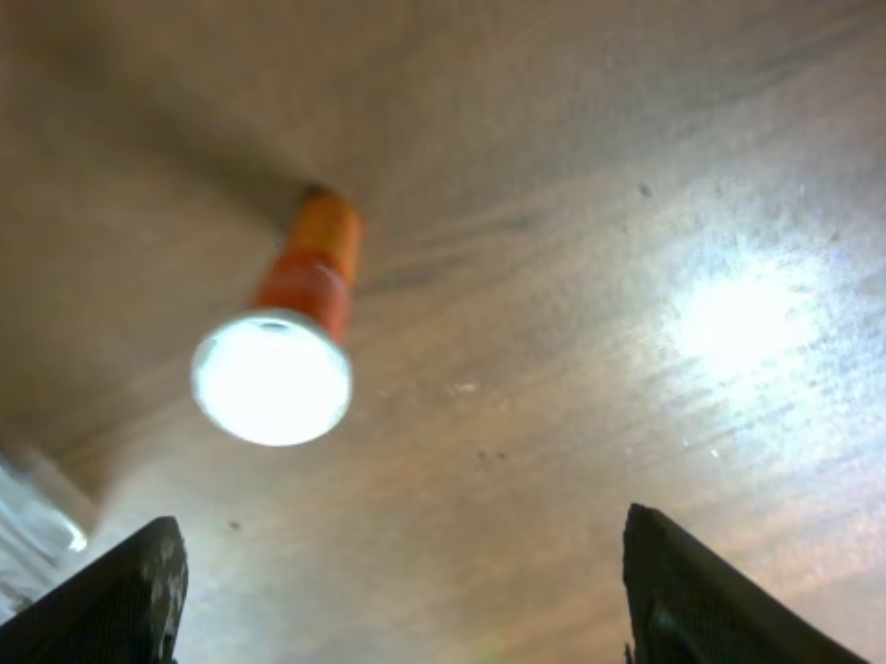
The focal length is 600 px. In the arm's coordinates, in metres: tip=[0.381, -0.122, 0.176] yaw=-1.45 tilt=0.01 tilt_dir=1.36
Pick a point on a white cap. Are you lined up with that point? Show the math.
White cap: pixel (272, 377)
Where the gripper would land: (386, 234)
Gap right in the picture ≈ -0.026 m
Gap up in the picture ≈ 0.004 m
Picture right, in the arm's axes = (cos(yaw), sin(yaw)) = (cos(-1.45), sin(-1.45)) = (0.121, -0.993)
Picture up, in the arm's axes = (-sin(yaw), cos(yaw)) = (0.993, 0.121)
Move = gap right * picture right + gap up * picture up = -0.026 * (0.121, -0.993) + 0.004 * (0.993, 0.121) = (0.001, 0.026) m
Target = tip + move = (0.381, -0.122) + (0.001, 0.026) = (0.382, -0.096) m
Distance to move = sqrt(0.001^2 + 0.026^2) = 0.026 m
Lined up (within 0.02 m)? 0.026 >= 0.02, so no
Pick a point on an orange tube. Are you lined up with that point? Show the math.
Orange tube: pixel (309, 264)
Where the gripper would land: (386, 234)
Gap right in the picture ≈ -0.024 m
Gap up in the picture ≈ 0.013 m, ignoring height (the point only appears below the landing spot because of the viewpoint)
Picture right, in the arm's axes = (cos(yaw), sin(yaw)) = (cos(-1.45), sin(-1.45)) = (0.121, -0.993)
Picture up, in the arm's axes = (-sin(yaw), cos(yaw)) = (0.993, 0.121)
Move = gap right * picture right + gap up * picture up = -0.024 * (0.121, -0.993) + 0.013 * (0.993, 0.121) = (0.010, 0.025) m
Target = tip + move = (0.381, -0.122) + (0.010, 0.025) = (0.391, -0.097) m
Distance to move = sqrt(0.010^2 + 0.025^2) = 0.027 m
Lined up (within 0.02 m)? 0.027 >= 0.02, so no
